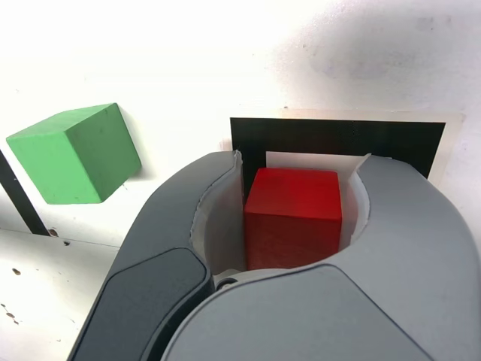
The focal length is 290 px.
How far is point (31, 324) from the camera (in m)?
0.367
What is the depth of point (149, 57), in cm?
14.2
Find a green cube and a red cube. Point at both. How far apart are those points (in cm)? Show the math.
Green cube: at (77, 154), depth ≈ 13.5 cm
Red cube: at (293, 213), depth ≈ 11.8 cm
Difference in the image plane ≈ 10.0 cm
Depth difference = 13.5 - 11.8 = 1.7 cm
Straight-line distance = √(difference in the image plane² + depth difference²) = √(10.0² + 1.7²) = 10.1 cm
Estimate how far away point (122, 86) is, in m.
0.154
